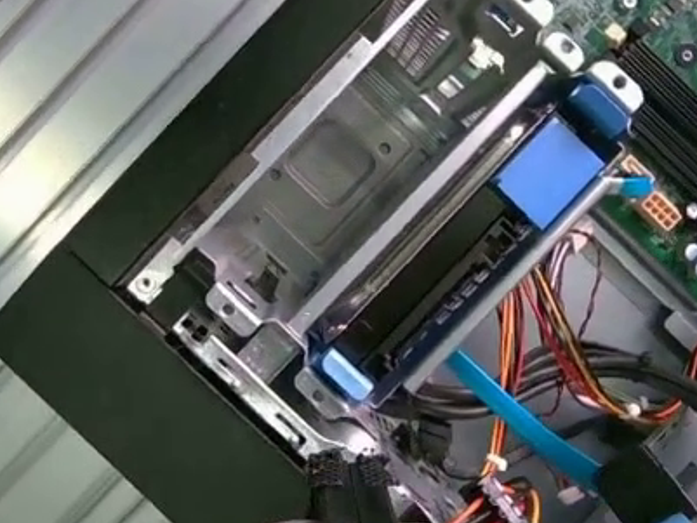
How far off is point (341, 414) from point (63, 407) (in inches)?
3.10

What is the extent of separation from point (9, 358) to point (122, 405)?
3.4 cm

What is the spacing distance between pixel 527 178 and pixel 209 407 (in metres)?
0.112

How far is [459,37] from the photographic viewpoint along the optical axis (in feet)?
0.797

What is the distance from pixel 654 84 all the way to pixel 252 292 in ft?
0.764

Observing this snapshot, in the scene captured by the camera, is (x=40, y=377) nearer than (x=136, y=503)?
Yes

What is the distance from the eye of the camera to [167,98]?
35.3cm

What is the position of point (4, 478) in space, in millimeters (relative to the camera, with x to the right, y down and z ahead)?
(-187, 118, 365)

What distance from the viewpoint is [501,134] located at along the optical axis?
8.24 inches

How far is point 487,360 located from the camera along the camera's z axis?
352mm

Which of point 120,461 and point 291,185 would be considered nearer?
point 120,461

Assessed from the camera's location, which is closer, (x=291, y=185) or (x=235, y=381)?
(x=235, y=381)

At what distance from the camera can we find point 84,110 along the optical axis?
0.351 m

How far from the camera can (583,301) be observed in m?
0.366

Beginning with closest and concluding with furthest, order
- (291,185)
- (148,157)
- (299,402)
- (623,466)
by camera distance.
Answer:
(623,466), (148,157), (299,402), (291,185)

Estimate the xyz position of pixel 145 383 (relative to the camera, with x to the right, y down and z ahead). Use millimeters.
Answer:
(-56, 33, 187)

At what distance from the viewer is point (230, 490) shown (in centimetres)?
19.1

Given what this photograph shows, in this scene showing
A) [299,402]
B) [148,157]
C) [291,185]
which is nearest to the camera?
[148,157]

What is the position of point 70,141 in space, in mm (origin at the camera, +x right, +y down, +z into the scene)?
(-148, -64, 352)

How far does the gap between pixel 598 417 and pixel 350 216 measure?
16.4cm

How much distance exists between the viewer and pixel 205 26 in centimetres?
35.0

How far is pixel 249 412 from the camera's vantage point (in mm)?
192

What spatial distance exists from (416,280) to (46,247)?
23.6 cm
